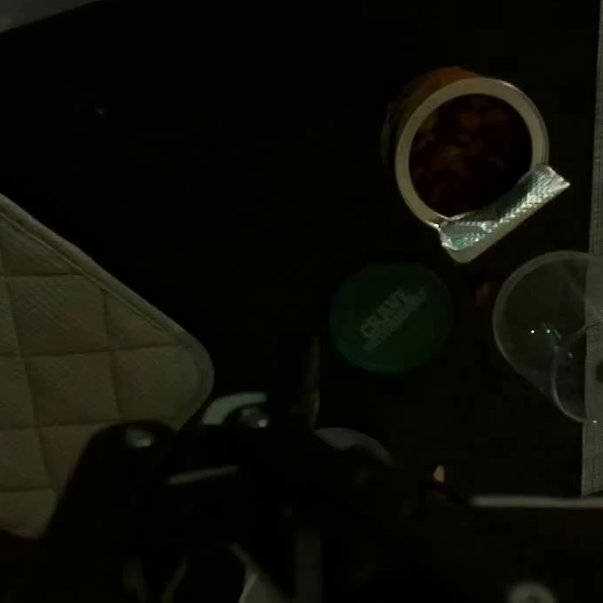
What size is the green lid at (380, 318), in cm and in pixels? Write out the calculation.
True size ≈ 8.8 cm
Edge pixels: (327, 318), (452, 318)
Size in pixels = 452 − 327 = 125 px
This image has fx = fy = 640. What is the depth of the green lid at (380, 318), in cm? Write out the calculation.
Distance = focal length × true size / size in pixels = 640 × 8.8 / 125 = 45.1 cm
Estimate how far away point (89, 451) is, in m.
0.105
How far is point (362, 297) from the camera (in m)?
0.438
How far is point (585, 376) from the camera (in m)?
0.493
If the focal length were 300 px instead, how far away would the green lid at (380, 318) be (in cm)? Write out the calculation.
Distance = focal length × true size / size in pixels = 300 × 8.8 / 125 = 21.1 cm
